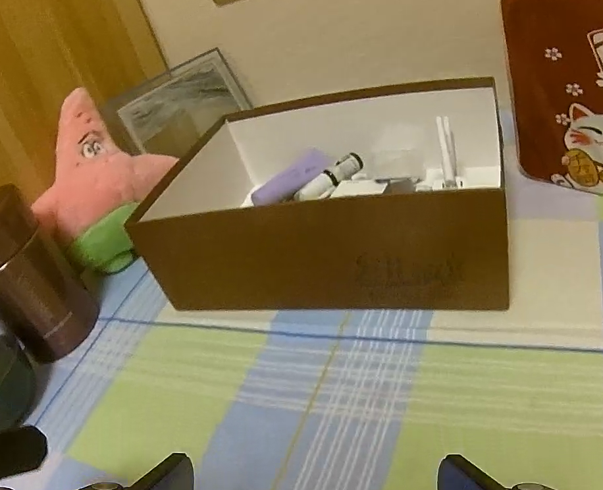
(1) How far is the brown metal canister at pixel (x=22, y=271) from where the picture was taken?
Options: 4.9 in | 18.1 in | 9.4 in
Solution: 18.1 in
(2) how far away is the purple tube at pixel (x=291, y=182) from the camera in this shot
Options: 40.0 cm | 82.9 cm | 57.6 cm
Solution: 57.6 cm
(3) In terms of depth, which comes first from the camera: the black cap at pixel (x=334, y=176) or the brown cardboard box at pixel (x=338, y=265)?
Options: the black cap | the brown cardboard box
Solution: the brown cardboard box
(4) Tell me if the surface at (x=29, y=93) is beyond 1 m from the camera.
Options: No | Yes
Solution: No
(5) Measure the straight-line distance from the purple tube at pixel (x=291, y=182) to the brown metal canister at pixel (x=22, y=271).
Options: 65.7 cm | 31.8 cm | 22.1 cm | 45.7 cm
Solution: 31.8 cm
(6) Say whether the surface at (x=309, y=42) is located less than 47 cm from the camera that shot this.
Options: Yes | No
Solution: No
